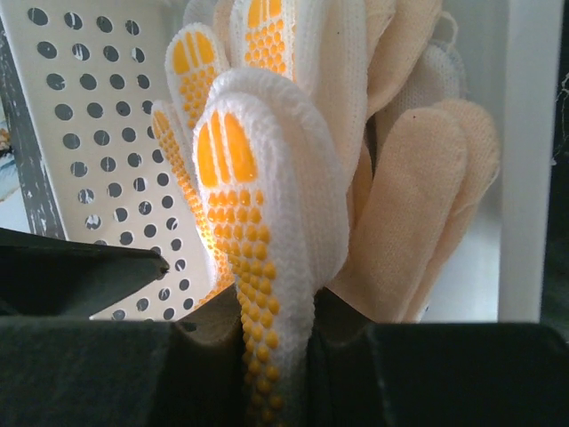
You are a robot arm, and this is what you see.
Query: Range to point (177, 203)? [cm] Round it.
Result: 23cm
Query: Any idea how far point (177, 203) is from point (297, 402)? [cm] Round it.
Result: 18cm
Query: camera to point (185, 193) distance pls
[cm] Round it.
Result: 17cm
Query: camera to point (51, 321) distance pls
[cm] Round it.
Result: 3cm
Query: depth from camera for point (288, 111)
[cm] Round it.
Result: 8cm
Query: How far off is point (275, 329) from whoever took this picture? [cm] Round it.
Result: 7cm
Query: Give me the range from the camera to point (297, 402). [cm] Round it.
Result: 7cm
